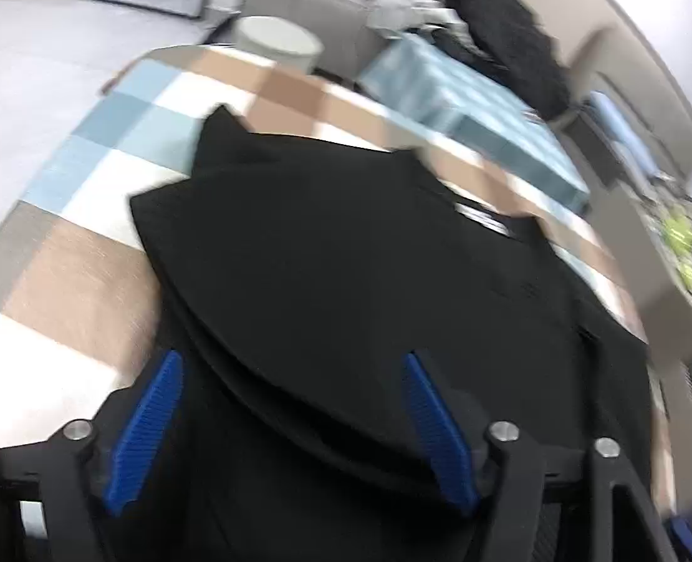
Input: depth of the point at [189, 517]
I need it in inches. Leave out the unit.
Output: 5.0
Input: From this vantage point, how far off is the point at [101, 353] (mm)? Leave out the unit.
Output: 148
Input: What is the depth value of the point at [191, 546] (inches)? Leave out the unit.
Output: 4.7
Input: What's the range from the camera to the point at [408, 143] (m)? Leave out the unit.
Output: 0.385
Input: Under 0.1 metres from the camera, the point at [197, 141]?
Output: no
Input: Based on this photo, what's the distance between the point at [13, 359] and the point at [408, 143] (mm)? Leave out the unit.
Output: 385
